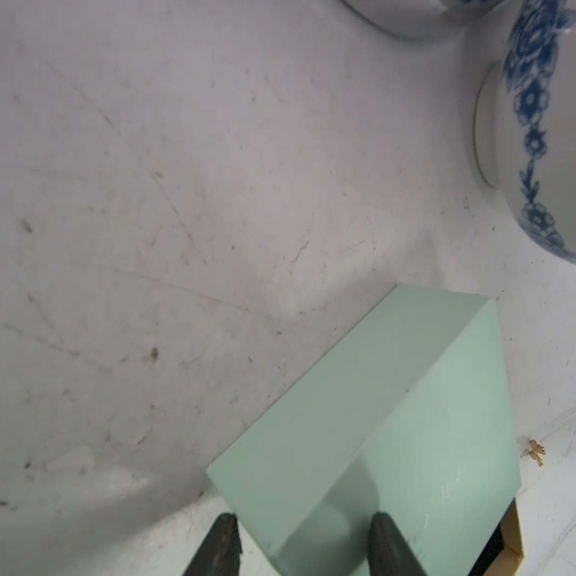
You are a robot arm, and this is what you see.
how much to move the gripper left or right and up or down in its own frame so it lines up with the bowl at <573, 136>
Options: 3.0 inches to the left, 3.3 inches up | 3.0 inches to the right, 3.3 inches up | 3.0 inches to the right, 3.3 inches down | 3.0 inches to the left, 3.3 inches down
3.0 inches to the right, 3.3 inches up
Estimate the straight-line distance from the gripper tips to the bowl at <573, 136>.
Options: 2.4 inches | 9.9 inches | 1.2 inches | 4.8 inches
4.8 inches
